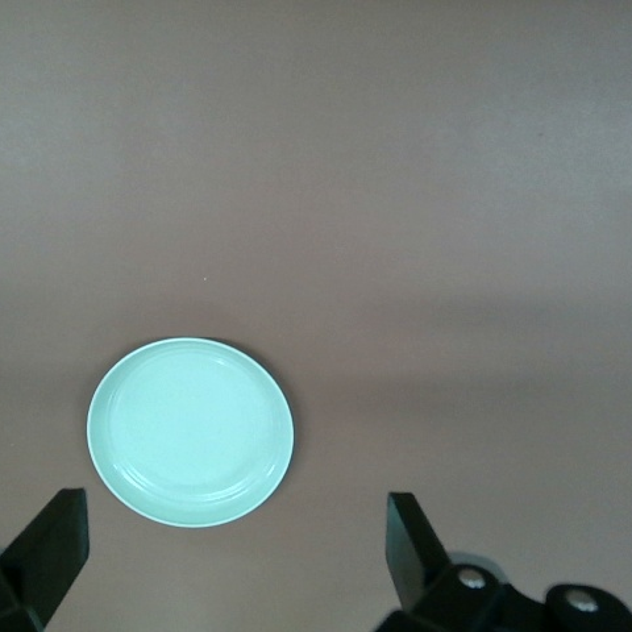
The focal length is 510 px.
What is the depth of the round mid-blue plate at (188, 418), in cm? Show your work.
Real span ≈ 19.8 cm
Edge pixels: (87, 433), (292, 433)
Span in pixels = 292 - 87 = 205 px
Distance = focal length · real span / span in pixels = 510 · 19.8 / 205 = 49.3 cm
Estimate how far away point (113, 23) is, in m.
0.429
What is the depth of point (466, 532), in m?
0.540
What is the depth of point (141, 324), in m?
0.488
